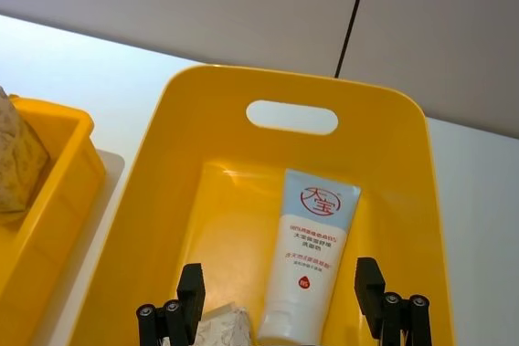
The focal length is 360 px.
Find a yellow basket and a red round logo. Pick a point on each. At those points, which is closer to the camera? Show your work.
Yellow basket: pixel (291, 77), depth ≈ 26.7 cm
Red round logo: pixel (321, 202), depth ≈ 34.8 cm
Comparison: 26.7 < 34.8
Closer: yellow basket
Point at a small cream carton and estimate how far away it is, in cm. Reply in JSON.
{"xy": [217, 333], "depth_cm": 28.7}
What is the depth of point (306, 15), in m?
0.362
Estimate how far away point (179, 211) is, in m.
0.321
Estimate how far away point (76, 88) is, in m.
0.412
